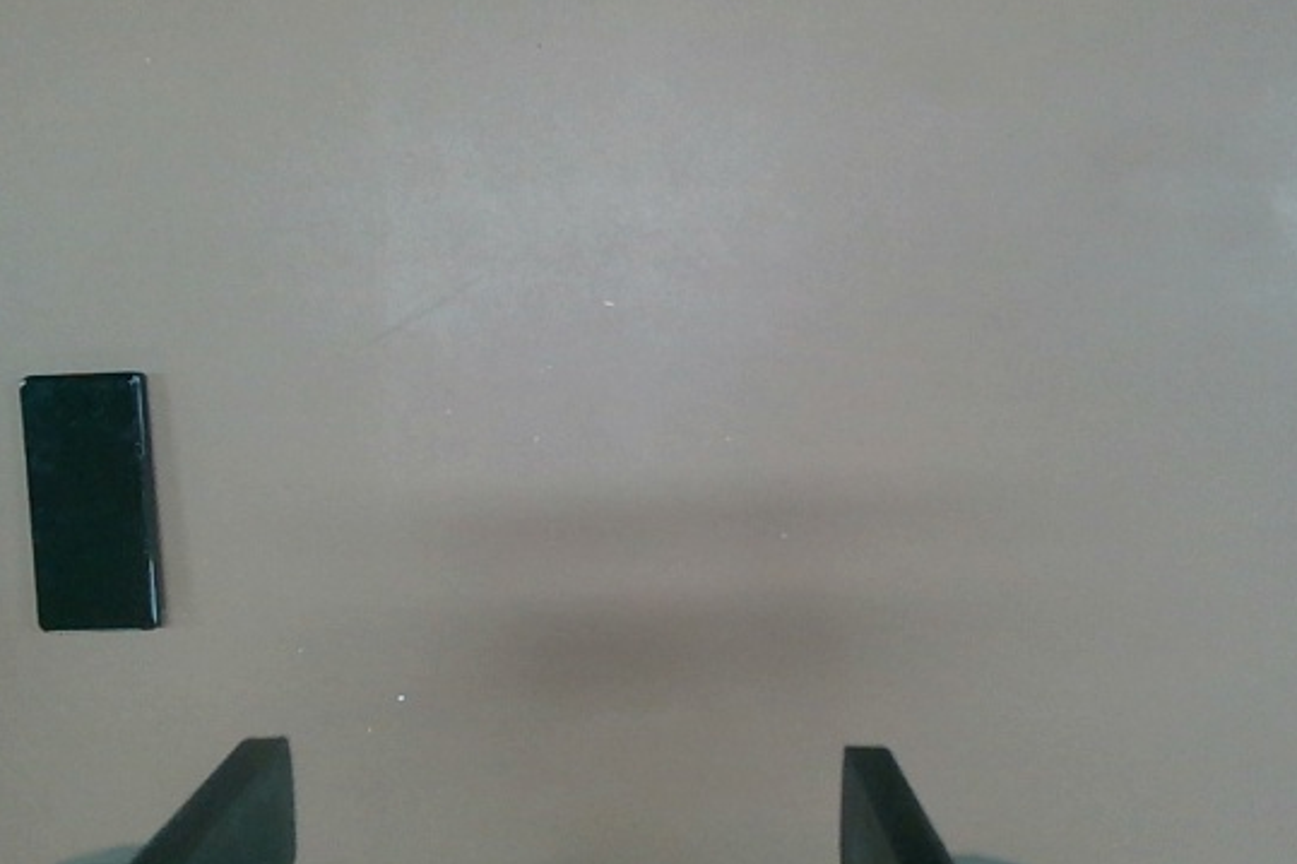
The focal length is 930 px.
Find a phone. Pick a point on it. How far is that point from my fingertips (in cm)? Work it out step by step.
Where the fingertips would meet: at (577, 766), depth ~ 16.4 cm
Phone: at (85, 422), depth ~ 55.6 cm
Forward = object depth - fingertip depth = 55.6 - 16.4 = 39.2 cm
Right of the fingertips ~ -32.2 cm
Down from the fingertips ~ -6.3 cm
Distance = sqrt(forward**2 + right**2 + down**2) = sqrt(39.2**2 + (-32.2)**2 + (-6.3)**2) = 51.1 cm
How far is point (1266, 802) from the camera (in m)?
0.60
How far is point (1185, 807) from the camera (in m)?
0.60
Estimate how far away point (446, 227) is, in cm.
55.7
